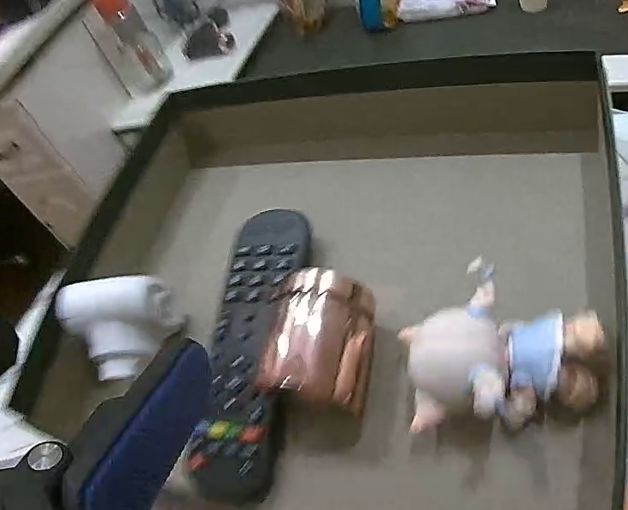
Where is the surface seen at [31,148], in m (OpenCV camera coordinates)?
(-0.601, -0.198, 0.973)

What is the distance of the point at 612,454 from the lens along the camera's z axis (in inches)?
6.59

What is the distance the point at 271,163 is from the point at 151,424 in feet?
0.878

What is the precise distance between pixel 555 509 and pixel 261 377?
4.94 inches

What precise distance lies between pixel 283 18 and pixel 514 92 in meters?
1.026

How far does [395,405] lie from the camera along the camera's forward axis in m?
0.221

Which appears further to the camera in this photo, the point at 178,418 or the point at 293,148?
the point at 293,148

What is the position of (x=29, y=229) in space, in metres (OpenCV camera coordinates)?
(-1.076, -0.063, 1.770)

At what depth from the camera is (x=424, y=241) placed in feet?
0.864

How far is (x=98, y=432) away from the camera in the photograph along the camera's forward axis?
8.4 cm

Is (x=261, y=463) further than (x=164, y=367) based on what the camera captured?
Yes

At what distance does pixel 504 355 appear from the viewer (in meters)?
0.182

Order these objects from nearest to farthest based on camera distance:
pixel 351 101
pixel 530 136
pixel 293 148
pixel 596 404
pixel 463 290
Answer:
pixel 596 404 < pixel 463 290 < pixel 530 136 < pixel 351 101 < pixel 293 148

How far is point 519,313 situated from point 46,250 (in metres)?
1.840

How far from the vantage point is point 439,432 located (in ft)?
0.674

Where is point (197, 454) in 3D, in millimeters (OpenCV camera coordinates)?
(-57, 92, 230)

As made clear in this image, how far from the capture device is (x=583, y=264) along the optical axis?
219mm

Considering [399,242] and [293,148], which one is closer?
[399,242]

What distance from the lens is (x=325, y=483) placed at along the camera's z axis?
0.213 m

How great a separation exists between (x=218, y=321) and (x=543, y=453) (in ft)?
0.534

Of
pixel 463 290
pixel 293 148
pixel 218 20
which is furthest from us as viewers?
pixel 218 20

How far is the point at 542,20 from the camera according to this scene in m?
0.829

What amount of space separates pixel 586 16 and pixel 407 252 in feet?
2.655
